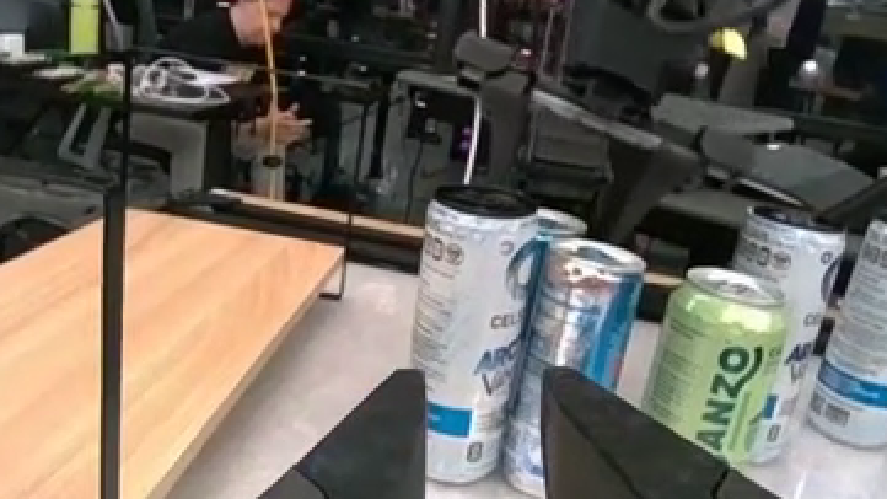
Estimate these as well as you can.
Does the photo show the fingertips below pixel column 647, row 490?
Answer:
no
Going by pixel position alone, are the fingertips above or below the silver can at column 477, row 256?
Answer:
below
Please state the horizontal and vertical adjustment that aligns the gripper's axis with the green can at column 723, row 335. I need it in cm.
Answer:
16.0 cm to the right, 12.8 cm down
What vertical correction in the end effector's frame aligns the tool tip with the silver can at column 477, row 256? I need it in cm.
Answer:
7.4 cm down
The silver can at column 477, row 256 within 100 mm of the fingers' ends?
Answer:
no
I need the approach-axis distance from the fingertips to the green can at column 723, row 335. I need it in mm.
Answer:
approx. 292 mm
